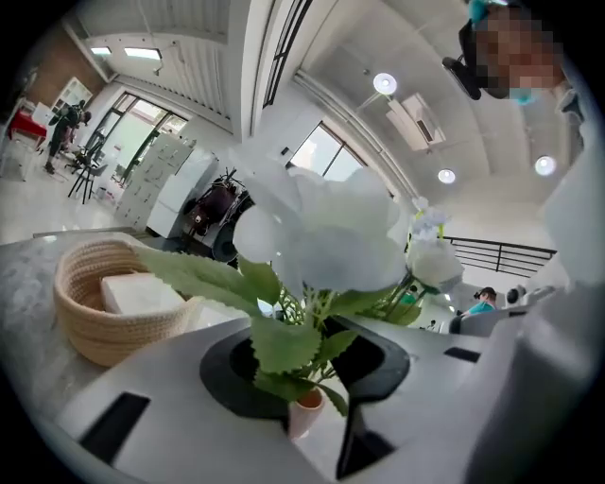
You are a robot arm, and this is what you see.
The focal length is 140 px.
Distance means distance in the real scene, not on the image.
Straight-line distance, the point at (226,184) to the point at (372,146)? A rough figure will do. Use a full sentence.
Between the point at (226,184) and the point at (372,146), the distance is 163 in.
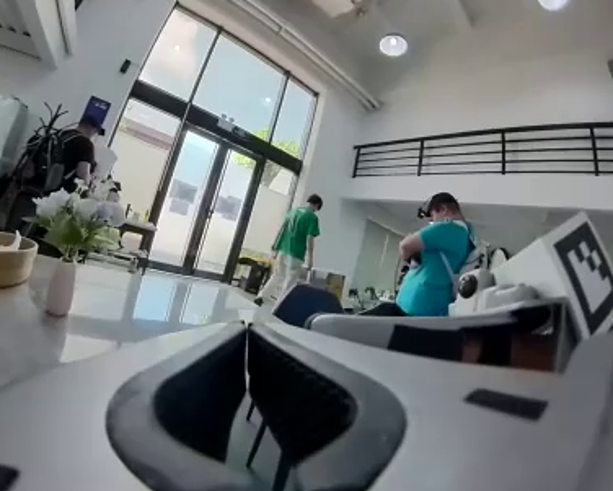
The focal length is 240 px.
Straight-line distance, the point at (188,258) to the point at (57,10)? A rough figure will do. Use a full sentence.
Between the point at (188,258) and the point at (57,10), the distance is 152 in.
